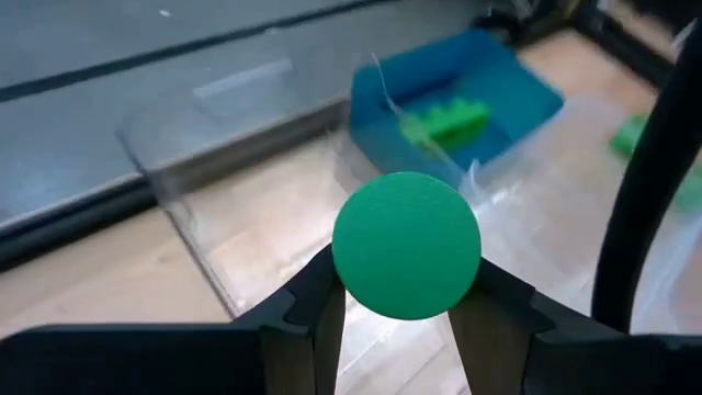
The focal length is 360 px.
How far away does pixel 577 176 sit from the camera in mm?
384

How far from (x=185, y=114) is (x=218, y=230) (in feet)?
0.372

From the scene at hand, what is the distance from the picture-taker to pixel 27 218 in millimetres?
237

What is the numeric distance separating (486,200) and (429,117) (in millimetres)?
97

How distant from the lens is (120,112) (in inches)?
13.53

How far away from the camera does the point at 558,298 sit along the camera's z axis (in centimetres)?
29.9

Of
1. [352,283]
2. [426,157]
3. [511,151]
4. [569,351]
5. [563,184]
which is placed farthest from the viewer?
[563,184]

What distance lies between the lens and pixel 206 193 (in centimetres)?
29.0

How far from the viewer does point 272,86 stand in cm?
38.7

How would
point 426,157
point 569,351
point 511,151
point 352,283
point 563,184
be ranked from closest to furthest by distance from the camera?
point 569,351
point 352,283
point 426,157
point 511,151
point 563,184

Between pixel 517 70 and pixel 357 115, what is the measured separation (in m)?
0.185

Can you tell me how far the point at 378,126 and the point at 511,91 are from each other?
0.178 metres

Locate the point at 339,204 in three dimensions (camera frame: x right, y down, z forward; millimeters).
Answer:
(-13, 3, 308)

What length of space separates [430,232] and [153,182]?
0.258 meters

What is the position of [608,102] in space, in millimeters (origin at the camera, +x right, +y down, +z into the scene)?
(340, -132, 470)

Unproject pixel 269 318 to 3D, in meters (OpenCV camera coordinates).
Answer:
(-0.015, 0.020, 0.061)

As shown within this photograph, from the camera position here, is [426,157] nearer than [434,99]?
Yes

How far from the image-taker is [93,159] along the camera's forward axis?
0.970 feet

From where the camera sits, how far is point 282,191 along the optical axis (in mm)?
304

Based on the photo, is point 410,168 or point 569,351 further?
point 410,168

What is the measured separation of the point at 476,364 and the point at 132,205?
27.0 cm

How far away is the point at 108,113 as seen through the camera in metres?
0.339

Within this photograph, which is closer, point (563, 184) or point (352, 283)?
point (352, 283)
